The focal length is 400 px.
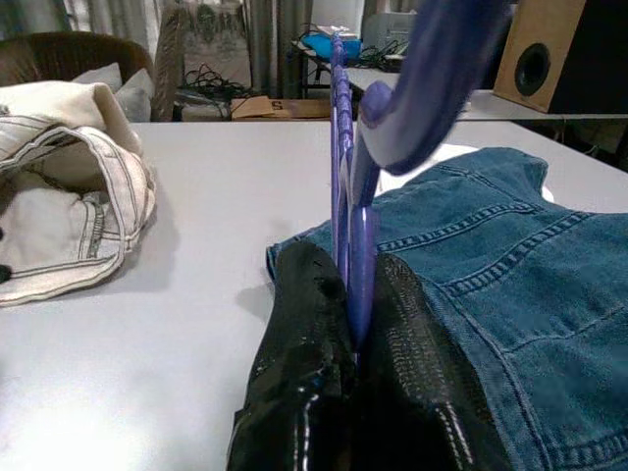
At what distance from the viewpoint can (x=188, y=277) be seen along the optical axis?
313 millimetres

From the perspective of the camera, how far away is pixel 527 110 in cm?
90.5

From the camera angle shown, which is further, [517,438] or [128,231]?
[128,231]

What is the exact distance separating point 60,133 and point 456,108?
14.11 inches

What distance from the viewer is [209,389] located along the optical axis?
0.225 meters

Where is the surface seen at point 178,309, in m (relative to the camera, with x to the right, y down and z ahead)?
(-0.093, 0.051, 0.280)

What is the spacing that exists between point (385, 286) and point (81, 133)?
1.081 feet

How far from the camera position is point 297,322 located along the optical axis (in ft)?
0.210

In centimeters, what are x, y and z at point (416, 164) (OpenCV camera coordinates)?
(1.6, -1.1, 5.9)

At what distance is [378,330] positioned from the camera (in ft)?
0.213

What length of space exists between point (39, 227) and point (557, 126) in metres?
0.979

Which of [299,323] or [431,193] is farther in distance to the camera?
[431,193]

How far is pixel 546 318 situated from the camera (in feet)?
0.669

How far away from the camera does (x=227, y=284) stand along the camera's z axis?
30.8 cm

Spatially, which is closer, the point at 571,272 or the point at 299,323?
the point at 299,323

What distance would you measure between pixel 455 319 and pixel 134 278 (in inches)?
9.33

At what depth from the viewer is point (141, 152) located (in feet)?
1.411
